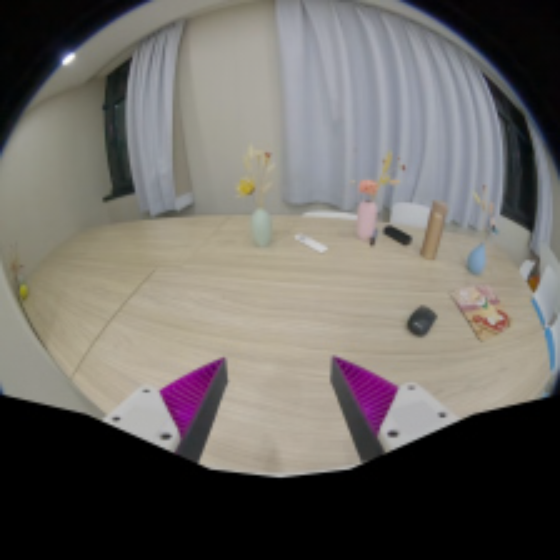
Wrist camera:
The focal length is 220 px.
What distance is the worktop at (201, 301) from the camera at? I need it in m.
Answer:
0.55
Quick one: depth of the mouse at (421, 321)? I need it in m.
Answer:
0.41
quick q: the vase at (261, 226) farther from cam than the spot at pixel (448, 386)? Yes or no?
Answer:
yes
